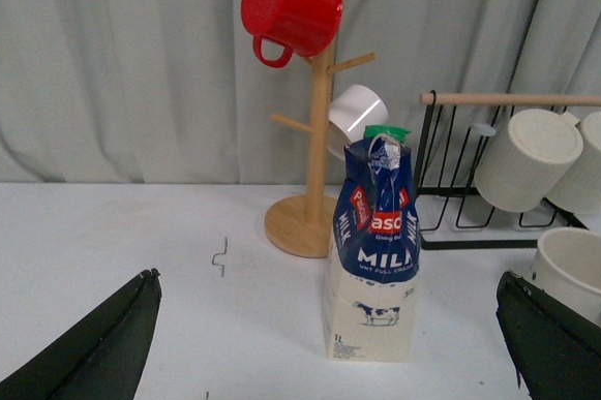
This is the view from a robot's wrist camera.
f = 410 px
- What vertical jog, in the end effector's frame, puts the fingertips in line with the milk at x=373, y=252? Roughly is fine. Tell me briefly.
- The gripper should go 12 cm down.
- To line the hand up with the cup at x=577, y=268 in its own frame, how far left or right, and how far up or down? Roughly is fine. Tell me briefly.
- Move the gripper 29 cm right and 21 cm down.
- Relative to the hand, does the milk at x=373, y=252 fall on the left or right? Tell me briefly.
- From what I can see, right.
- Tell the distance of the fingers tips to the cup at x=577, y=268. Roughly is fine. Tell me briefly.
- 43 cm, roughly.
